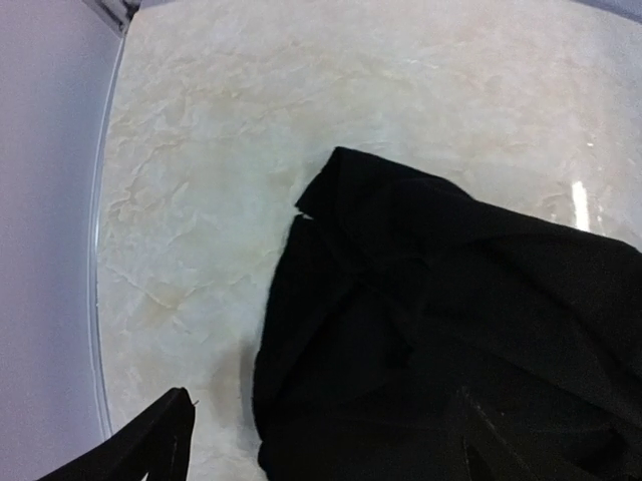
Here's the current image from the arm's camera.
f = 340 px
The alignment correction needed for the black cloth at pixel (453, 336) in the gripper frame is 9 centimetres to the right and 6 centimetres down.
